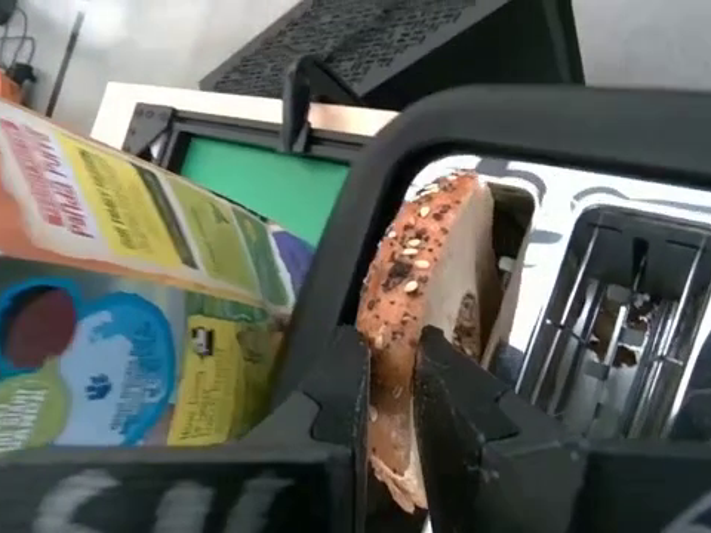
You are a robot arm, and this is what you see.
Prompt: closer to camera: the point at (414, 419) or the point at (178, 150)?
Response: point at (414, 419)

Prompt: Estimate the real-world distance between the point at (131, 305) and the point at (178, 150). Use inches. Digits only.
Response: 13.5

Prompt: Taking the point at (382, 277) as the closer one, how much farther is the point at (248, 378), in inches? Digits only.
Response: 2.1

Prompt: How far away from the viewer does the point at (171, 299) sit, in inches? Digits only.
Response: 5.2

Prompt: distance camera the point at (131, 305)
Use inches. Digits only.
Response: 4.8

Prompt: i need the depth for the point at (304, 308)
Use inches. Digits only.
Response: 6.3

